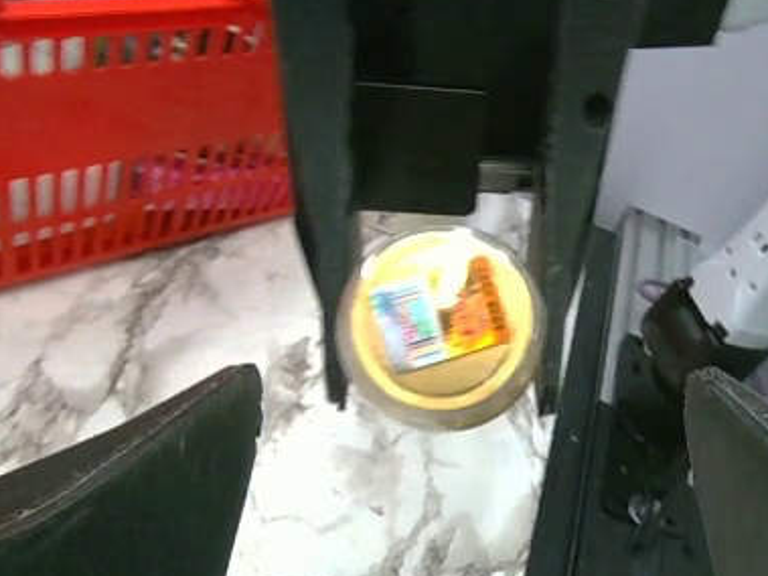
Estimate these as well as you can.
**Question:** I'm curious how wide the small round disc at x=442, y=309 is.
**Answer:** 44 mm

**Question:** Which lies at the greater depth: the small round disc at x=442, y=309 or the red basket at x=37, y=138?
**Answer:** the red basket

